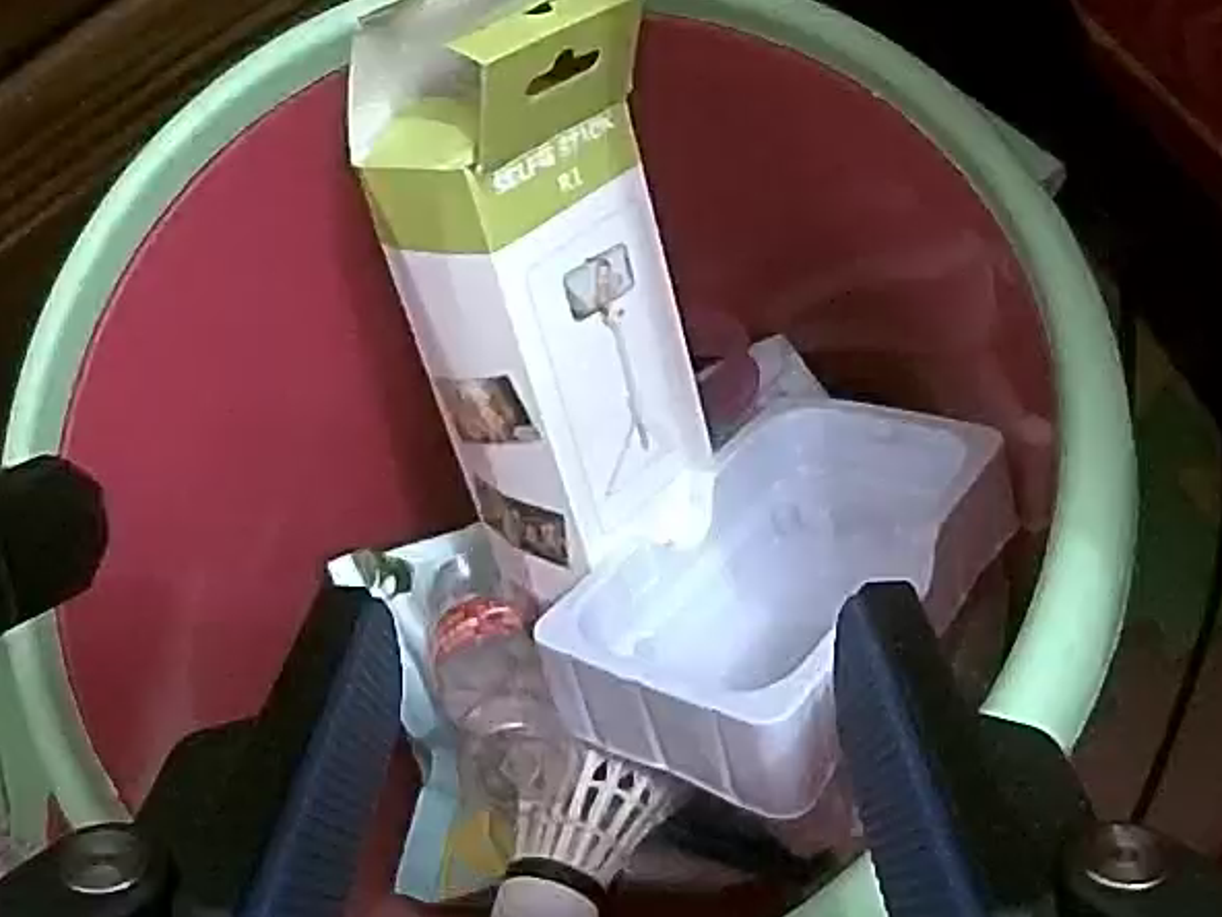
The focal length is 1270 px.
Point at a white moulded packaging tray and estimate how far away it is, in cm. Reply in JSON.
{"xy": [684, 651], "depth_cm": 28.6}
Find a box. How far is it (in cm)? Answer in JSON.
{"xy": [490, 91], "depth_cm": 25.7}
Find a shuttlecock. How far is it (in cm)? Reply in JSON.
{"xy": [593, 810], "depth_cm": 30.7}
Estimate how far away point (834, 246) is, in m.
0.322
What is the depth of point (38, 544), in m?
0.146
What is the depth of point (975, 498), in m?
0.295
